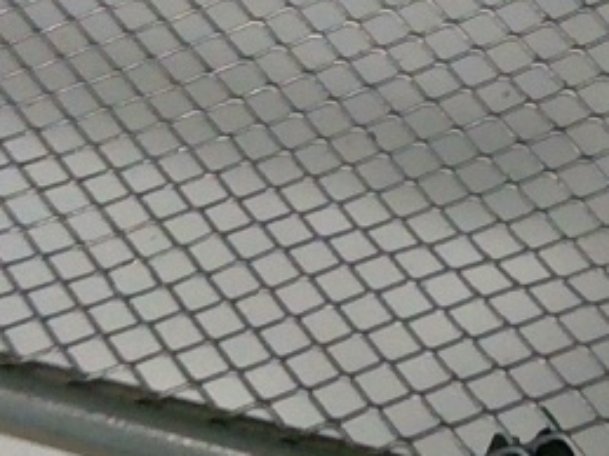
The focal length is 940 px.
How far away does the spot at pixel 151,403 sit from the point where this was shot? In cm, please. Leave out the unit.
7.5
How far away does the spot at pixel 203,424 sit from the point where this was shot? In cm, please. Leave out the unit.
7.5
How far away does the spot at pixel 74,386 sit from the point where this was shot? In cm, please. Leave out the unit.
7.5
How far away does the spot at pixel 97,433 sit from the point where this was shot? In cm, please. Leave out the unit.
7.3
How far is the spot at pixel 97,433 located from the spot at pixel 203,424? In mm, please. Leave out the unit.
8
